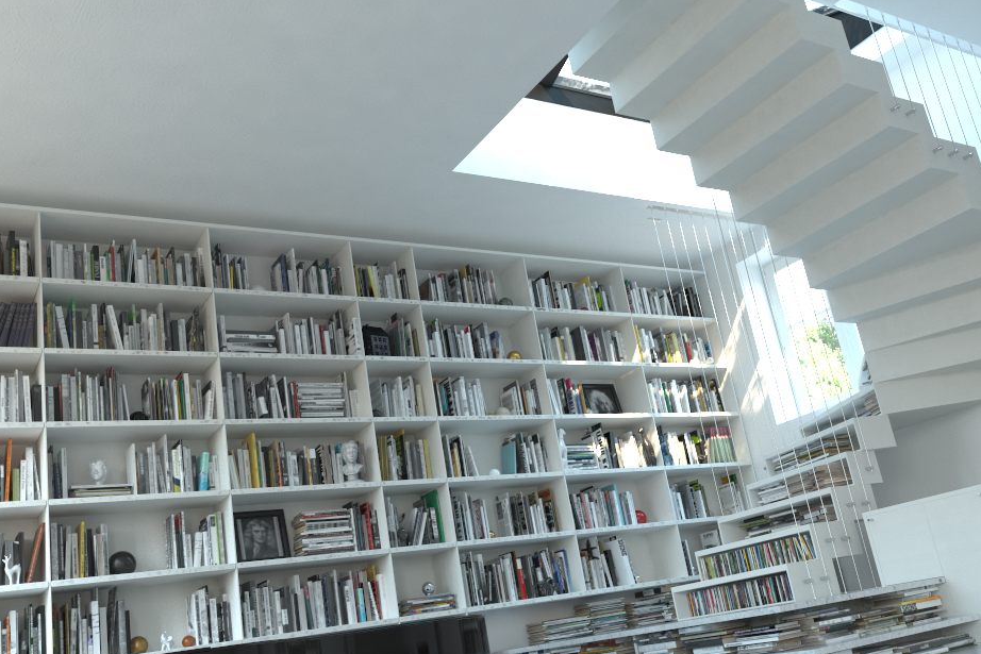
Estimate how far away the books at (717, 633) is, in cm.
414.7
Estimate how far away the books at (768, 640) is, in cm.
391.2
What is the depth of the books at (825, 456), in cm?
547.6
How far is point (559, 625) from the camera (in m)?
5.73
